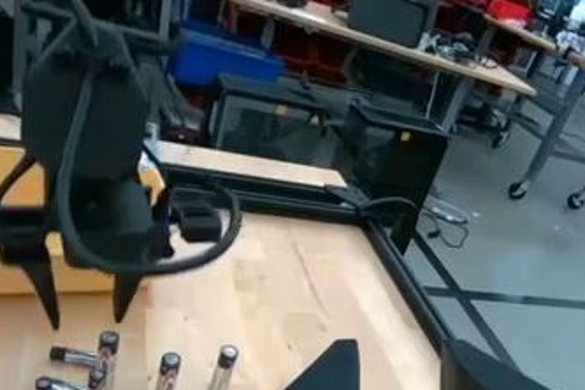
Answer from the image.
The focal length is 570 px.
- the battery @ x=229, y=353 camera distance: 0.439 metres
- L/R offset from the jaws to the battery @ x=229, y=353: 0.103 metres to the left
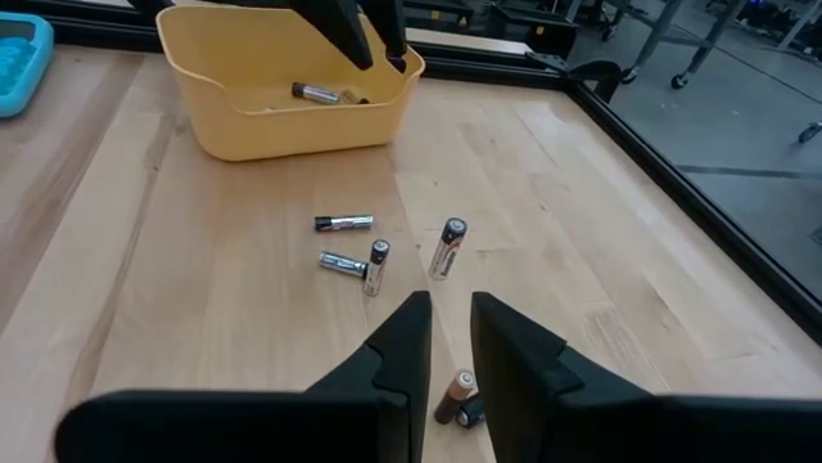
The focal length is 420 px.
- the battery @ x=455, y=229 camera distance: 0.258 metres
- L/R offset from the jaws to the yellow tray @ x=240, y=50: 0.172 metres to the left
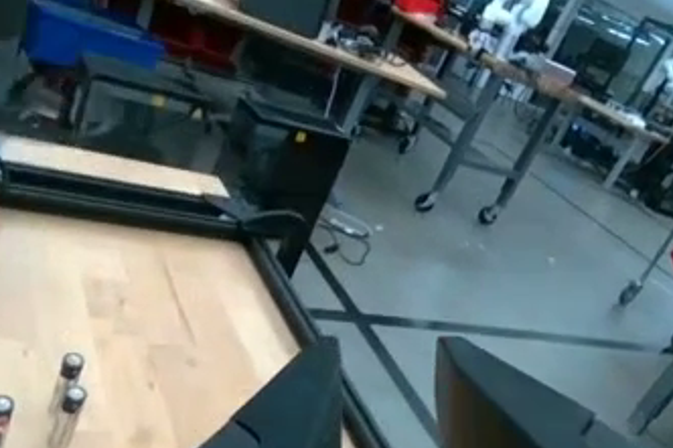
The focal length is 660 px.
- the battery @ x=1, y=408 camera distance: 0.388 metres
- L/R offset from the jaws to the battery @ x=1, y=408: 0.203 metres to the left
